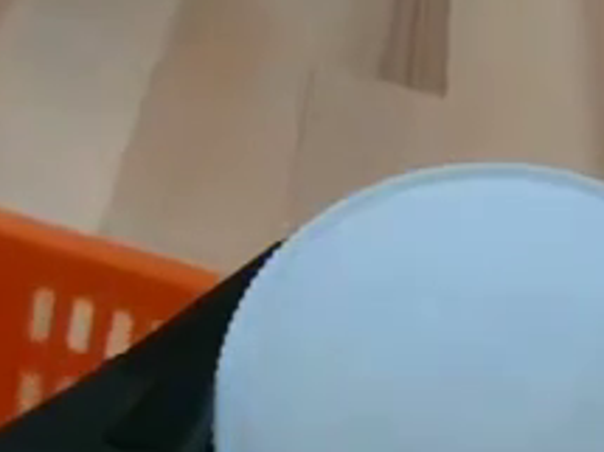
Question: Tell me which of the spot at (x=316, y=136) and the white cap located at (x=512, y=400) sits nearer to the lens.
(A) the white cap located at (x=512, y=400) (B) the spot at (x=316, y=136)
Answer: A

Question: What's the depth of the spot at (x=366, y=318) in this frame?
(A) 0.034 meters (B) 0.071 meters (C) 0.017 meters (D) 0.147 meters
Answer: B

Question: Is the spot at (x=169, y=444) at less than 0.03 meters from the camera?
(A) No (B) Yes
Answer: A

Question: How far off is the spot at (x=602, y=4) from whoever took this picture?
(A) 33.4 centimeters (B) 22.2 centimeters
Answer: A

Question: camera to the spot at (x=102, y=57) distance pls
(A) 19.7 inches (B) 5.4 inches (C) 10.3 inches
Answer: C

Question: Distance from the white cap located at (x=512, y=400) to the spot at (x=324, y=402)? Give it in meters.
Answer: 0.014 meters

